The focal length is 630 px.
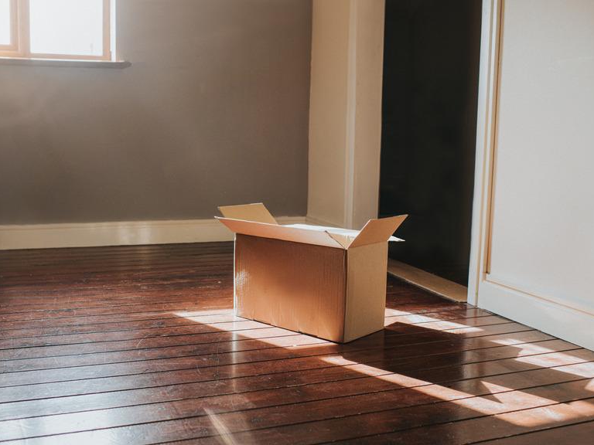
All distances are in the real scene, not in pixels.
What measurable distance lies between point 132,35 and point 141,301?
5.79 ft

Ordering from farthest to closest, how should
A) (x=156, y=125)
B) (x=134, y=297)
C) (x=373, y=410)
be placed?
1. (x=156, y=125)
2. (x=134, y=297)
3. (x=373, y=410)

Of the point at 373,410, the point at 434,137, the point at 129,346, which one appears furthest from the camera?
the point at 434,137

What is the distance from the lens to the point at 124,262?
308cm

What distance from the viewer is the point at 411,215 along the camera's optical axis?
3.20 meters

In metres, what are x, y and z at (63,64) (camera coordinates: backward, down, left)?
(-3.35, -0.83, 1.23)

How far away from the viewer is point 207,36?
11.9ft

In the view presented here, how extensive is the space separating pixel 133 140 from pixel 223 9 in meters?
0.92

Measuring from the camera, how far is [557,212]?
6.56ft

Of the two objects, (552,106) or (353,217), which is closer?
(552,106)

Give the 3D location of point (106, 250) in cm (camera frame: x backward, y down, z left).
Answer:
(-337, 15, 101)

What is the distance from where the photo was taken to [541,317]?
2066 mm

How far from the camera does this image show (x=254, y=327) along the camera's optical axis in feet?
6.70

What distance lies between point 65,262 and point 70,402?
1.74m

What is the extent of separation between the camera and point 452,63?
9.28 ft

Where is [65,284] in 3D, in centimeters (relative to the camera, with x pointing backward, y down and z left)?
(-259, 25, 95)

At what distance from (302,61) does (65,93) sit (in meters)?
1.38

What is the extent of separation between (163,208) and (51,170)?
0.64m

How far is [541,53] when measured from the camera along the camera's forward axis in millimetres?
2043

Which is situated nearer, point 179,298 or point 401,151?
point 179,298

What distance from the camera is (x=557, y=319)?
200 cm

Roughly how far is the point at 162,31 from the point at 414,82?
1439mm

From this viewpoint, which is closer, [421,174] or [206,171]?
[421,174]
